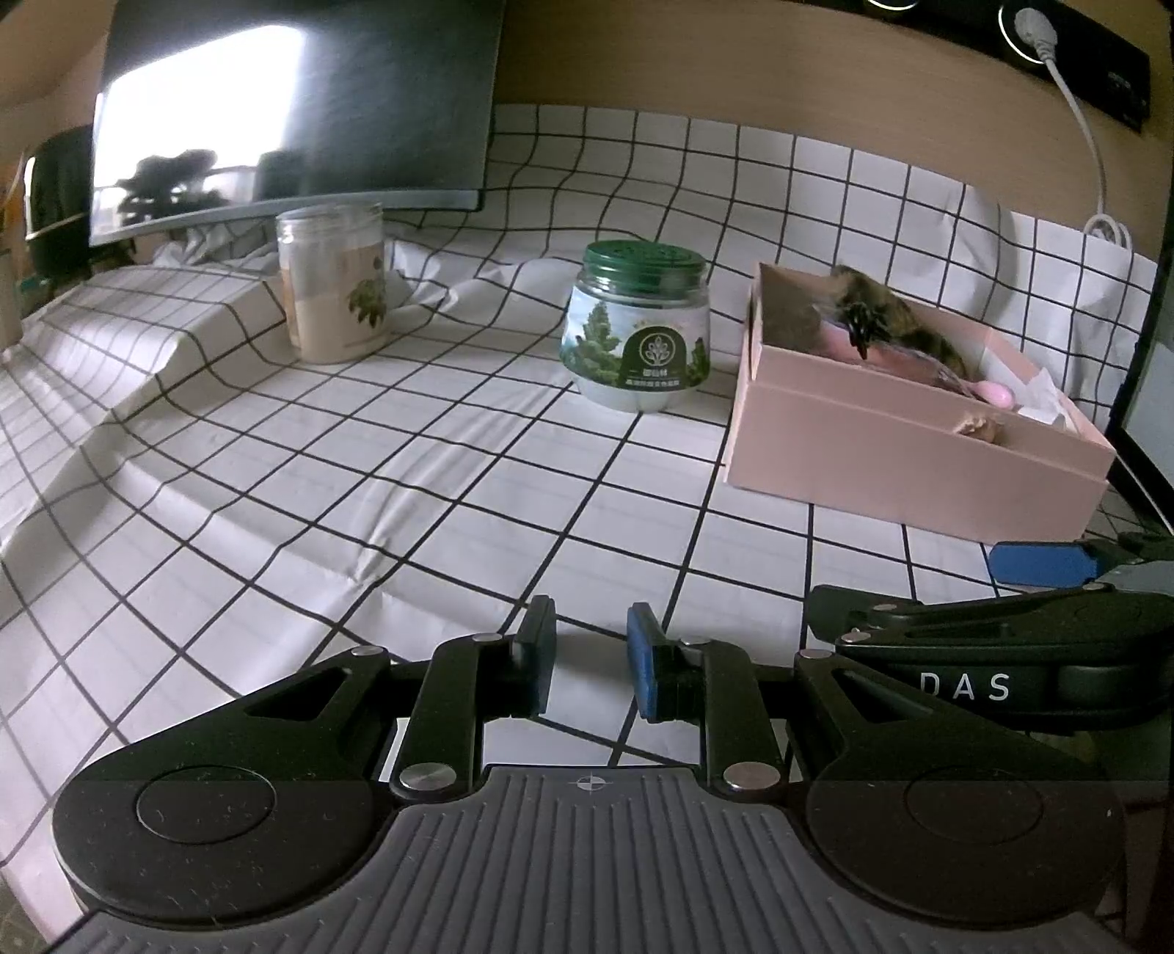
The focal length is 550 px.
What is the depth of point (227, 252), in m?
0.470
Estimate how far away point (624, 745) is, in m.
0.133
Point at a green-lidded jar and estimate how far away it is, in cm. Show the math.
Pixel: (633, 349)
Endpoints: (564, 325), (709, 325)
Span in pixels = 709 - 564 = 145 px
Physical span ≈ 7.4 cm
Distance = focal length * physical span / span in pixels = 550 * 7.4 / 145 = 28.1 cm
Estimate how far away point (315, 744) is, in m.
0.060
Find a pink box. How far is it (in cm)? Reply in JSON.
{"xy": [825, 432], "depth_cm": 21.1}
